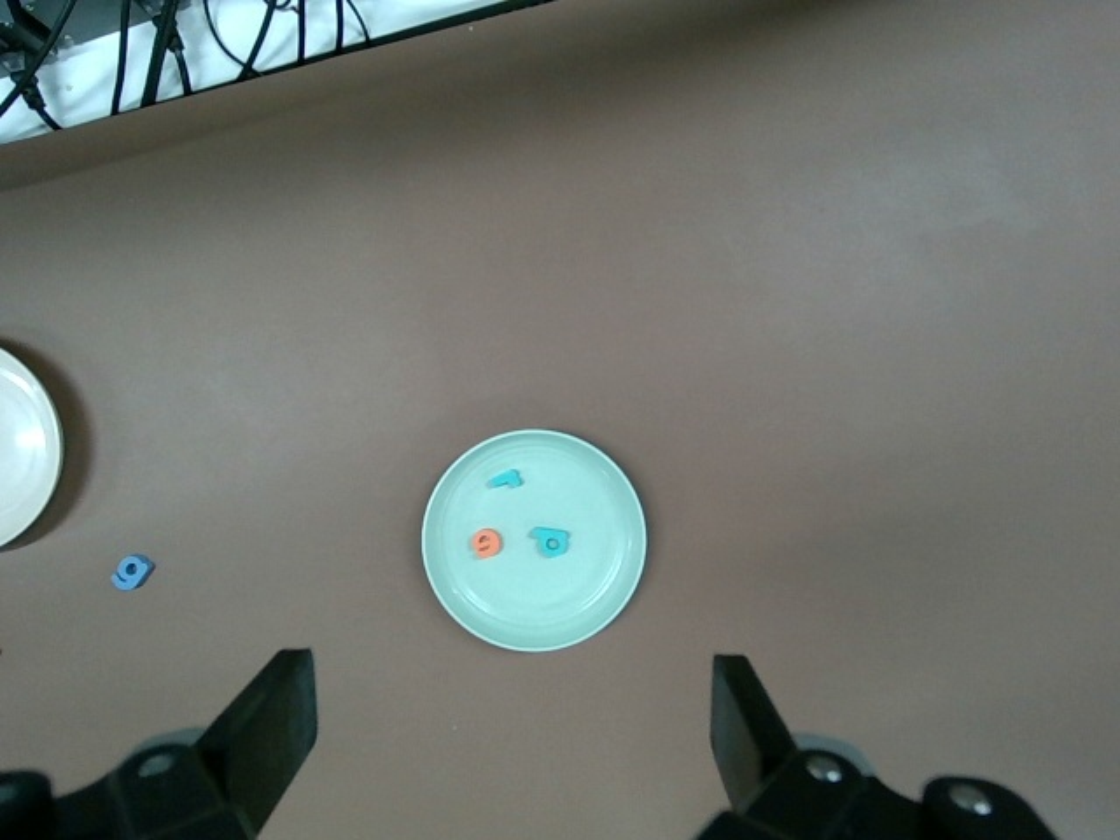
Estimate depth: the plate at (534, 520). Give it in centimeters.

Roughly 62.2cm.

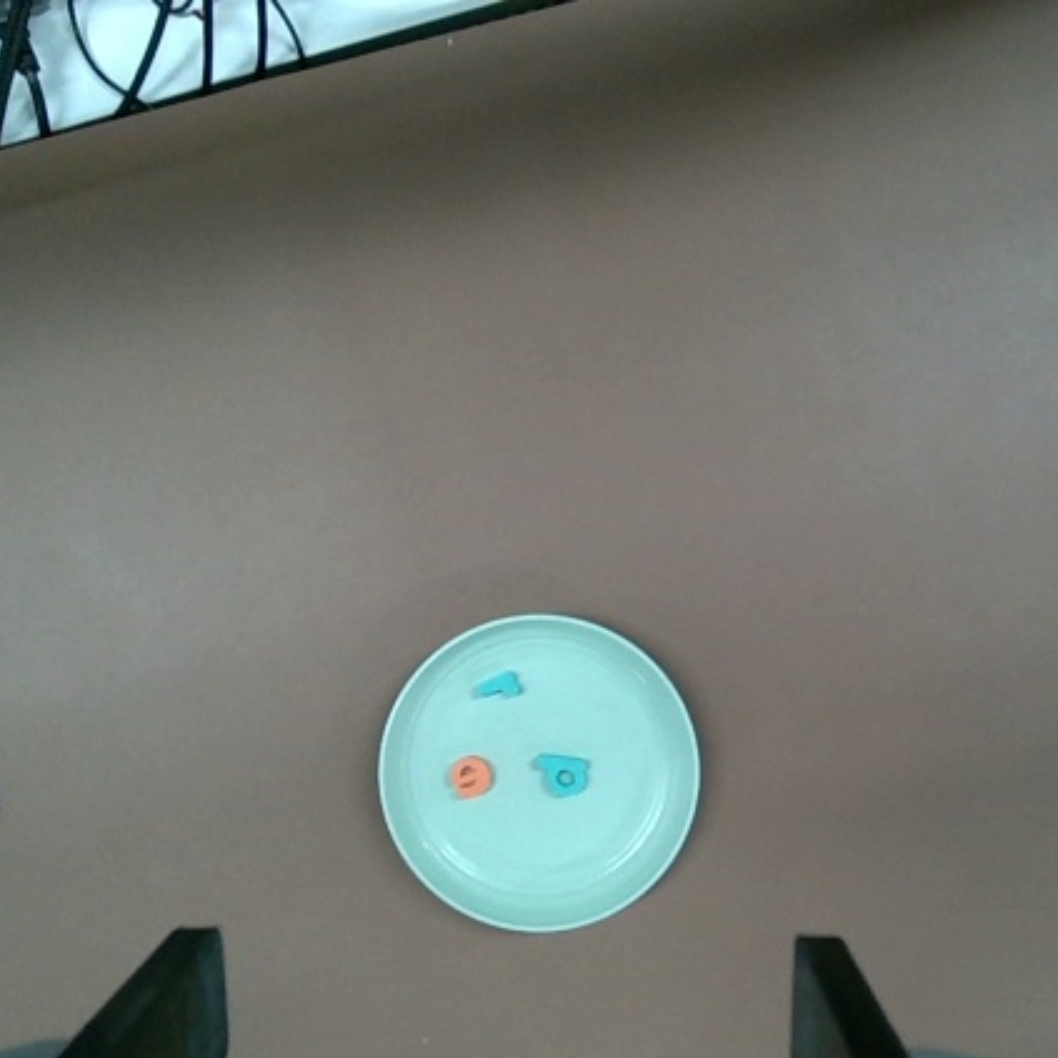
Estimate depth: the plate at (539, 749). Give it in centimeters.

Roughly 62.2cm.

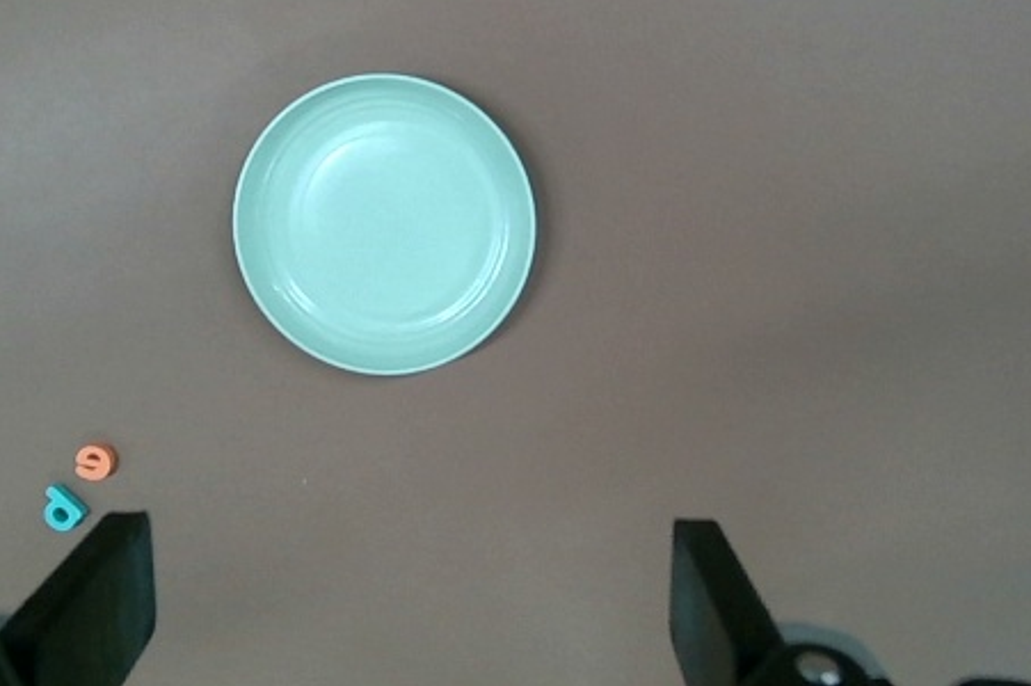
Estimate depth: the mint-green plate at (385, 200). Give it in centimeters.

Roughly 60.0cm.

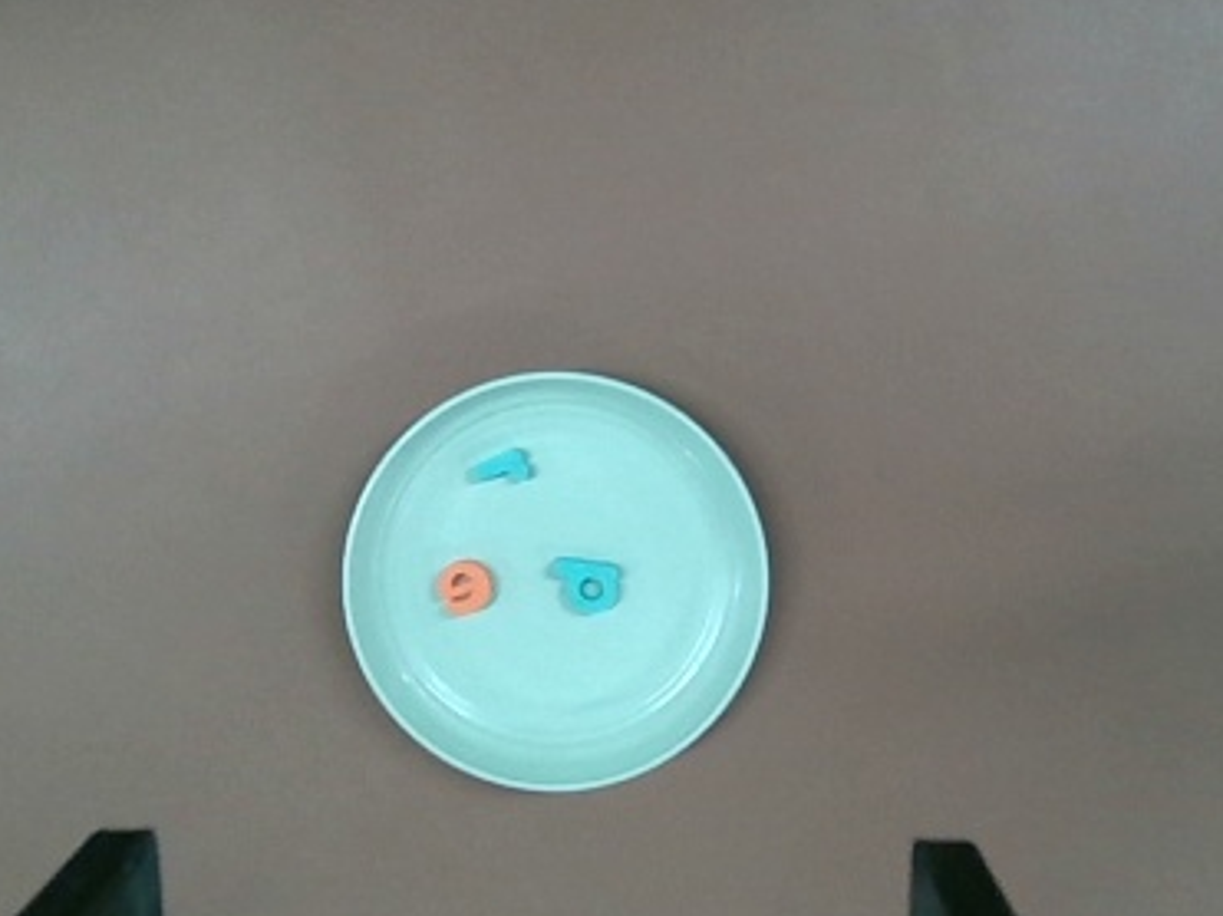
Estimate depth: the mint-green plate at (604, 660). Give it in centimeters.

Roughly 62.1cm.

